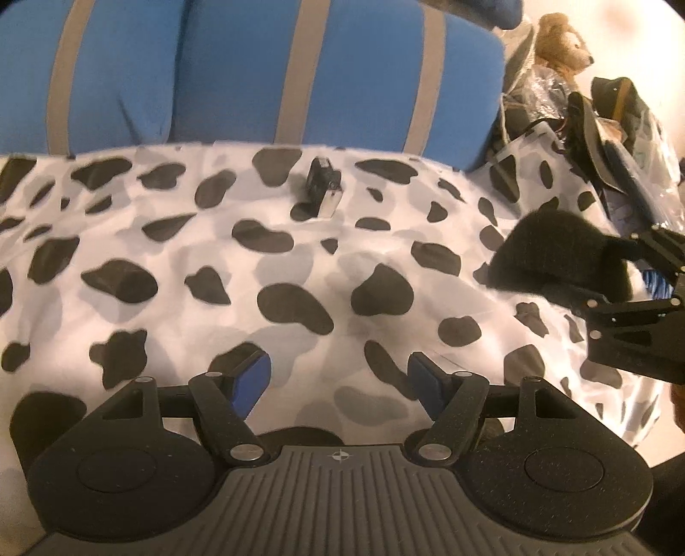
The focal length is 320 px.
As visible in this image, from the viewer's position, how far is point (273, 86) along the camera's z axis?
402 mm

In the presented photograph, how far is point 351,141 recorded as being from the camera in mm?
494

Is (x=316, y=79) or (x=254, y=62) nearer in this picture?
(x=254, y=62)

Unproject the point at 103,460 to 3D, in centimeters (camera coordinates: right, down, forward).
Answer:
(-5.4, 4.0, 4.9)

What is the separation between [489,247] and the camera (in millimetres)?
444

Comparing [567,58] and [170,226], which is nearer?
[170,226]

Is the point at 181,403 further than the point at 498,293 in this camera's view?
No

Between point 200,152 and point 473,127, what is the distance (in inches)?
19.38

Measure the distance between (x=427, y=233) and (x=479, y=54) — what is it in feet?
1.293

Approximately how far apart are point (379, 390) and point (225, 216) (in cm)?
26.2

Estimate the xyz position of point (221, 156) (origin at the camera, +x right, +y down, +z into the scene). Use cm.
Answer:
(-17.7, -19.2, 42.4)

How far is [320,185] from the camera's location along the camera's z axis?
0.394 m

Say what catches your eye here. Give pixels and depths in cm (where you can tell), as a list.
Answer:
- blue striped pillows (256, 72): 38.3 cm
- teddy bear (561, 43)

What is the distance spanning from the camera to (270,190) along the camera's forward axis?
41.8 centimetres

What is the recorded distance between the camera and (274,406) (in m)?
0.231

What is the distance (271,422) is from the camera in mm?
221

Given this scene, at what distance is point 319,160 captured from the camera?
1.343ft

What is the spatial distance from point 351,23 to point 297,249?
37.2 cm
